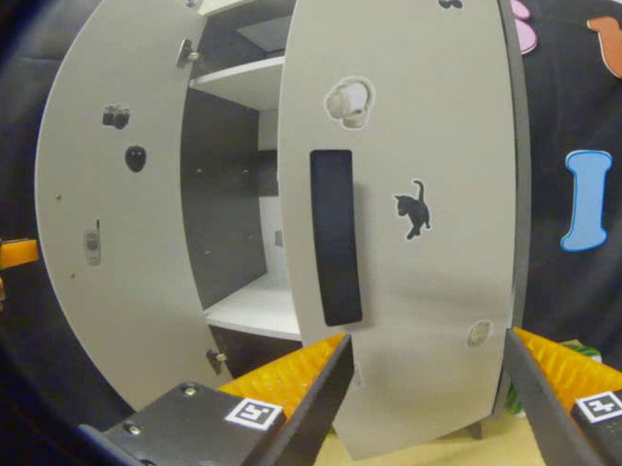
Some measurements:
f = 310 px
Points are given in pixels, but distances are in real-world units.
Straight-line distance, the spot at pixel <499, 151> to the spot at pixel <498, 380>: 35 cm.
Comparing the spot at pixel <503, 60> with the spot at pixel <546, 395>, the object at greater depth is the spot at pixel <503, 60>.
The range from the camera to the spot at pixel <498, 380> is 31 cm.
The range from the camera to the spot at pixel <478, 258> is 27 cm.
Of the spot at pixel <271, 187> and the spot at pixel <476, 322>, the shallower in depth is the spot at pixel <476, 322>.
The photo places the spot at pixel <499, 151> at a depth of 26 cm.
